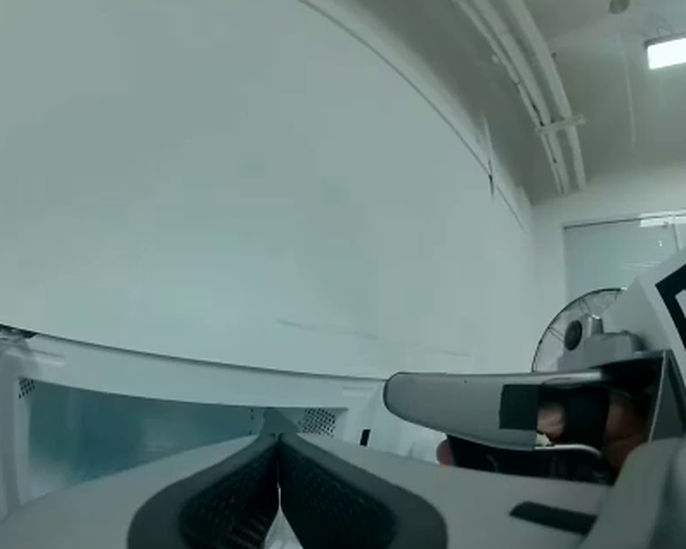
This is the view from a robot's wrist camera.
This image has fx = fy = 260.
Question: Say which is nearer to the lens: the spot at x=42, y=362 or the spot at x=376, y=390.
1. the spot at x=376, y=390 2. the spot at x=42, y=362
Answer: 2.

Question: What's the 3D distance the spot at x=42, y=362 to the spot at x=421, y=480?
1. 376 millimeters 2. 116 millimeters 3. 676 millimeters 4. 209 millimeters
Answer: 4.

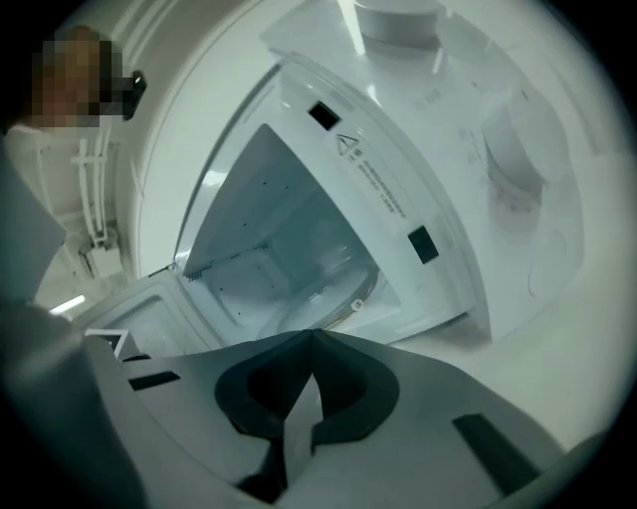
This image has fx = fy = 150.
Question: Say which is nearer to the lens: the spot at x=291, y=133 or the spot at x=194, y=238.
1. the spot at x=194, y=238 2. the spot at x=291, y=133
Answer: 2.

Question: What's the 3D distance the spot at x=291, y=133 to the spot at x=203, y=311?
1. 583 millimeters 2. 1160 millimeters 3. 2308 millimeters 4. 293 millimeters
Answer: 4.

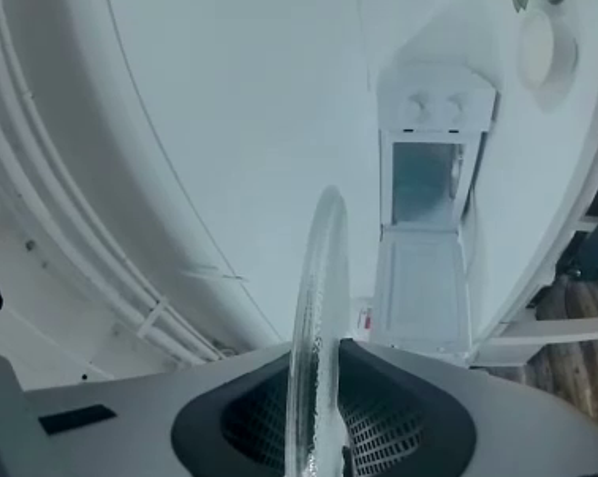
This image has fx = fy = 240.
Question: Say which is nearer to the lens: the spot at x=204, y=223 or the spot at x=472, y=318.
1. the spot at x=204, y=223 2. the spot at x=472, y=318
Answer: 2.

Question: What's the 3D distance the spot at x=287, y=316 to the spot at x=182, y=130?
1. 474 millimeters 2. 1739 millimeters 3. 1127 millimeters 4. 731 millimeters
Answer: 2.

